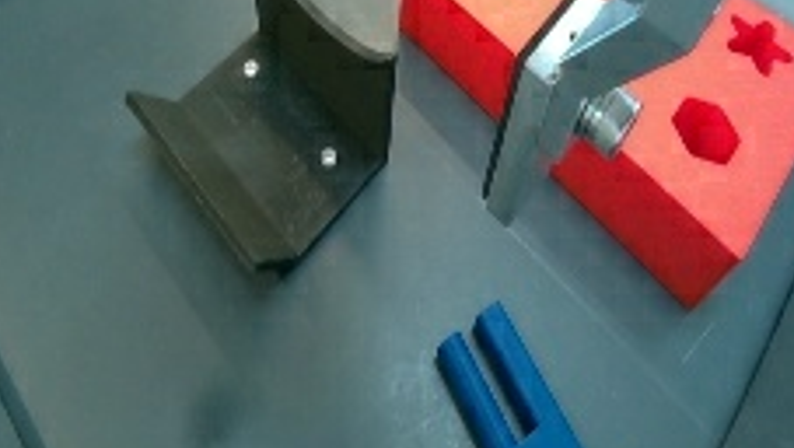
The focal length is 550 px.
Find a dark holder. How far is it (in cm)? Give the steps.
Position in the image: (285, 134)
Edges: (226, 60), (353, 195)
Size in pixels = √((353 - 226)² + (195 - 60)²) = 185 px
Real size ≈ 11.6 cm
Distance from the camera = focal length · real size / size in pixels = 550 · 11.6 / 185 = 34.5 cm
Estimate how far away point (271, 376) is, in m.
0.288
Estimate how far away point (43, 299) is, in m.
0.304
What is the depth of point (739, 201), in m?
0.279
